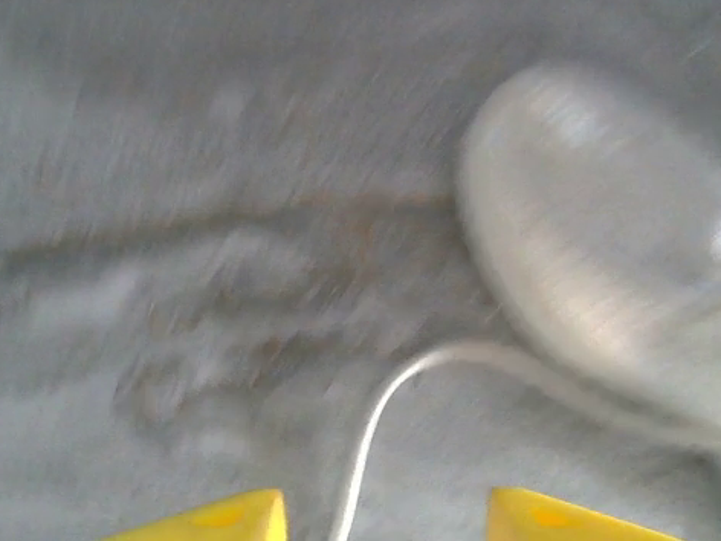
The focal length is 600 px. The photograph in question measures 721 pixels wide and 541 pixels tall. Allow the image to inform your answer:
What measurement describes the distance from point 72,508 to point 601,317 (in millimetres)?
180

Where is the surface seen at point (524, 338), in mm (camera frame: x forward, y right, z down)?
(215, 59, 25)

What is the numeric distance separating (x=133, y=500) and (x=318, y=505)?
6.0cm

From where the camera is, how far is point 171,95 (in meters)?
0.21

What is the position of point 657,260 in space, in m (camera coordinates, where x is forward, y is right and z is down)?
(0.183, 0.092, -0.003)

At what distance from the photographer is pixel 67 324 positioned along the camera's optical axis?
19.7cm

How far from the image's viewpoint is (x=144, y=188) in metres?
0.21

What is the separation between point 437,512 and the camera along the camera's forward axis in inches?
7.97

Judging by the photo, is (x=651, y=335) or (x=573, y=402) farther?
(x=573, y=402)

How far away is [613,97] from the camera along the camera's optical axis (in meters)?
0.20

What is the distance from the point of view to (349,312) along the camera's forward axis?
20.8 cm

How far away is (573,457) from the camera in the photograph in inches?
8.30

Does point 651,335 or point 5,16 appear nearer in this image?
point 651,335

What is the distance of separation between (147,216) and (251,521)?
14.9 cm

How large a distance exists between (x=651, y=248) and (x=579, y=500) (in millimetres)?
93

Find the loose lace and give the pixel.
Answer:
[358,465]

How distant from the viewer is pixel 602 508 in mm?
210
